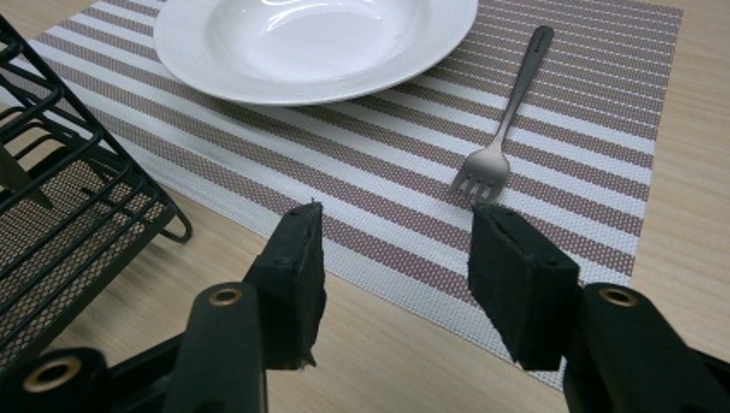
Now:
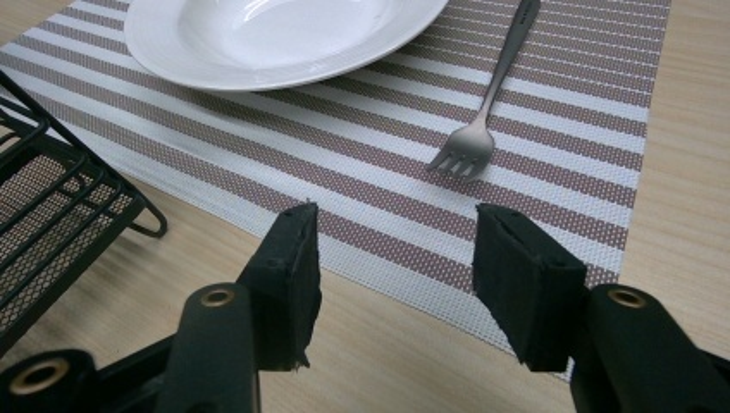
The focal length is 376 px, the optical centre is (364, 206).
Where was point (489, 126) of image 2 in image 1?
[505, 150]
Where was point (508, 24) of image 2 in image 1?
[524, 52]
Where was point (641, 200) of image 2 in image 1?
[647, 229]
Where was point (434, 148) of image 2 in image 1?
[452, 169]
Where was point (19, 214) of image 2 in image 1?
[64, 222]
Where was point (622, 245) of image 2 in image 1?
[629, 271]
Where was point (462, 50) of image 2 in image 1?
[479, 74]
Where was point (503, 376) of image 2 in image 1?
[517, 391]
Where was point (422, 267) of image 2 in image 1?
[440, 284]
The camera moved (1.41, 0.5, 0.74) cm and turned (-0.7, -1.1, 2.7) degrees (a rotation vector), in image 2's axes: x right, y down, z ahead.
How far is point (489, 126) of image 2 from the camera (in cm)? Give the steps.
Match in image 1: (505, 150)
Lens distortion: small
Corrected for the turn = (505, 150) rotated by (0.7, 1.1, -2.7) degrees = (511, 138)
Parallax in x = 511 - 489 = 22 px
Pixels from centre = 511 - 364 = 147 px
Depth = (focal length * move right - pixels from centre * move ahead) / parallax = (376 * 1.41 - 147 * 0.74) / 22 = (530.16 - 108.78) / 22 = 421.38 / 22 = 19.2 cm
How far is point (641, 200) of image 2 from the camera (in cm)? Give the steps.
Match in image 1: (647, 229)
Lens distortion: small
Corrected for the turn = (647, 229) rotated by (0.7, 1.1, -2.7) degrees = (659, 211)
Parallax in x = 659 - 641 = 18 px
Pixels from centre = 659 - 364 = 295 px
Depth = (focal length * move right - pixels from centre * move ahead) / parallax = (376 * 1.41 - 295 * 0.74) / 18 = (530.16 - 218.3) / 18 = 311.86 / 18 = 17.3 cm
